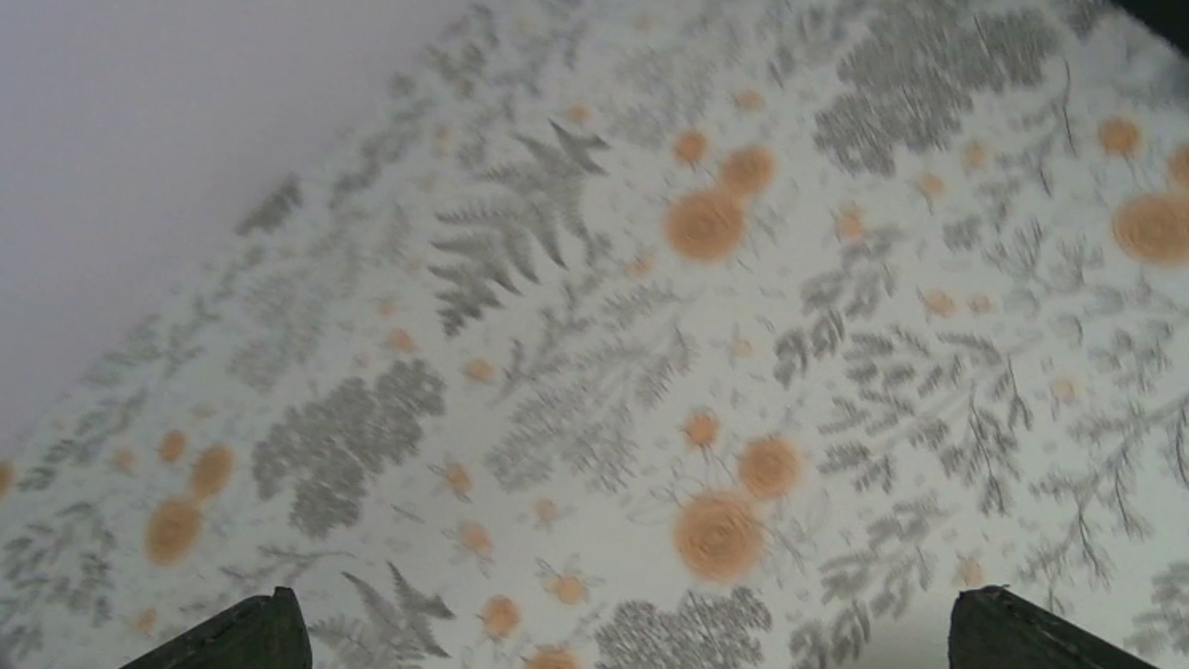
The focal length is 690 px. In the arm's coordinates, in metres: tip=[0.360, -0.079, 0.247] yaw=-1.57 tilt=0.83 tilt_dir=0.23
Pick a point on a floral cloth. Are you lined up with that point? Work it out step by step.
Floral cloth: pixel (745, 335)
Going straight down, the gripper lands at: (751, 638)
Error right in the image ≈ 0.008 m
Error up in the image ≈ 0.150 m
Image right, in the arm's axes = (cos(yaw), sin(yaw)) = (cos(-1.57), sin(-1.57)) = (0.001, -1.000)
Image up, in the arm's axes = (-sin(yaw), cos(yaw)) = (1.000, 0.001)
Move = error right × image right + error up × image up = 0.008 × (0.001, -1.000) + 0.150 × (1.000, 0.001) = (0.150, -0.008) m
Target = tip + move = (0.360, -0.079) + (0.150, -0.008) = (0.510, -0.087) m
Distance to move = √(0.150² + (-0.008)²) = 0.150 m
Lined up (within 0.02 m)? 0.150 ≥ 0.02, so no
